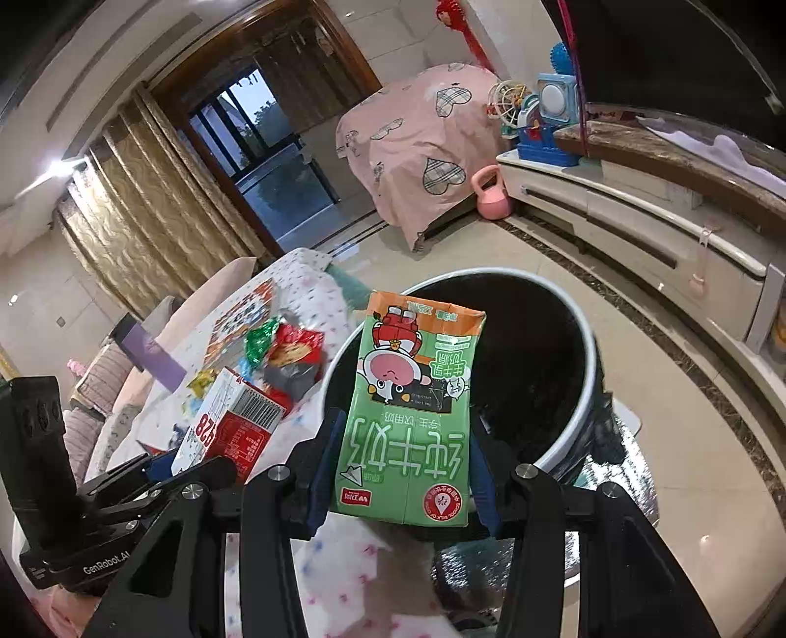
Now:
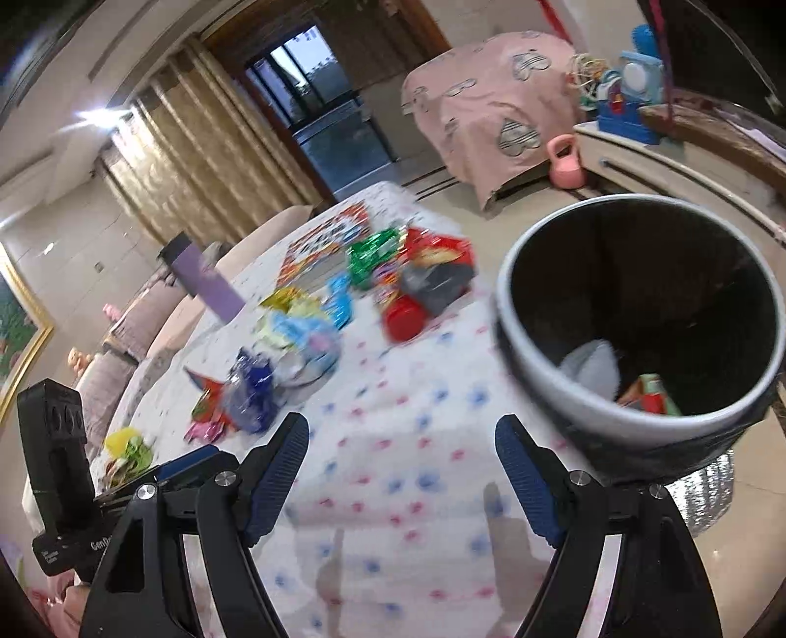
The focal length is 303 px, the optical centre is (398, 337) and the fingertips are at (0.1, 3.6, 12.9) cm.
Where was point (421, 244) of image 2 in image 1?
[287, 340]
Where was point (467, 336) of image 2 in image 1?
[310, 421]
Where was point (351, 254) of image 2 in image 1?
[247, 342]
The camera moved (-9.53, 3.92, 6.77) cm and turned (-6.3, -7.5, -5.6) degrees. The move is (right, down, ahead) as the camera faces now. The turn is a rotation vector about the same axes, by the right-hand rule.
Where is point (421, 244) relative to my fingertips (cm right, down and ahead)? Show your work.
Same point in image 1: (287, 340)
Lens distortion: too large to triangulate
Depth: about 23.1 cm
Right of the camera: about 1.8 cm
Down from the camera: about -7.4 cm
Offset = (right, down, depth) - fingertips = (1.8, -7.4, 23.1) - (0.1, 3.6, 12.9) = (1.7, -11.0, 10.2) cm
If I closed now, would that point be between the fingertips? no
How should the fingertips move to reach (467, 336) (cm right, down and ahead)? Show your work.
Same point in image 1: (310, 421)
Lens distortion: small
With the camera's turn undone = (310, 421) rotated by (6.3, 7.5, 5.6) degrees = (347, 378)
Disparity in x = 347 - 467 = -120 px
Pixels from centre = 347 - 398 = -51 px
Depth = (focal length * move right - pixels from centre * move ahead) / disparity = (303 * (-9.53) - (-51) * 6.77) / (-120) = (-2887.59 - (-345.27)) / (-120) = -2542.32 / (-120) = 21.2 cm
Right of the camera: about 5.0 cm
Down from the camera: about 0.0 cm
Offset = (right, down, depth) - fingertips = (5.0, 0.0, 21.2) - (0.1, 3.6, 12.9) = (4.9, -3.6, 8.3) cm
If I closed now, would that point be between the fingertips? no
